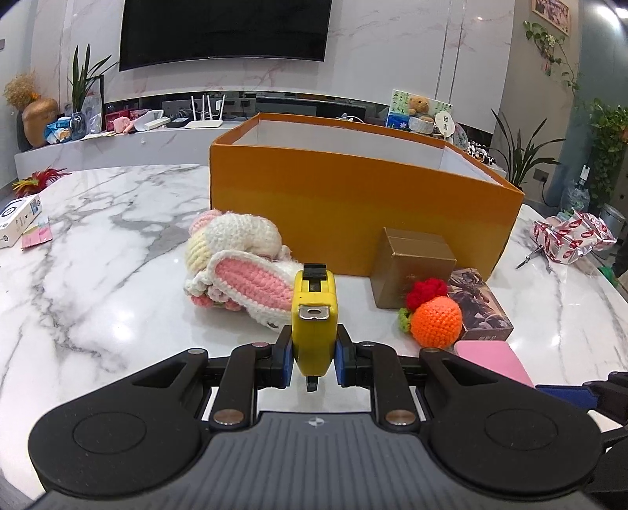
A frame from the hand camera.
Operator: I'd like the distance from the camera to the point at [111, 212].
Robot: 13 in
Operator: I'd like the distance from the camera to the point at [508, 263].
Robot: 14 in
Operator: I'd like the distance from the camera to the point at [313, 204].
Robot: 9 in
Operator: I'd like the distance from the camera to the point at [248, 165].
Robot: 9 in
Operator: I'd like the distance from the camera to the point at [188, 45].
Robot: 45 in
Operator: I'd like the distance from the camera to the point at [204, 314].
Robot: 9 in
